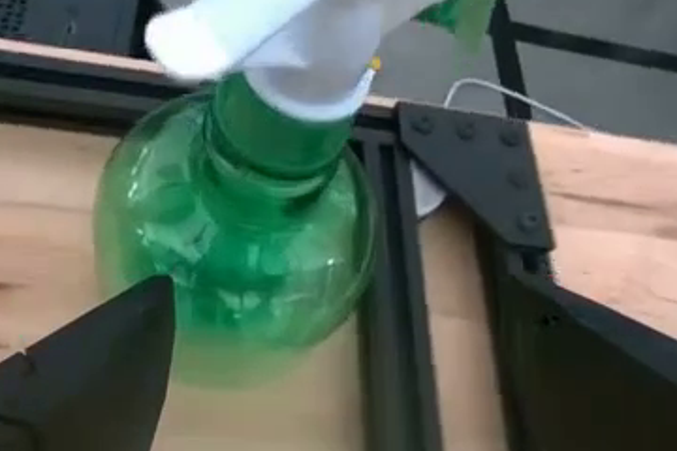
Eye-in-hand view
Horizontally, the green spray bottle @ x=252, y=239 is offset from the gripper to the left.
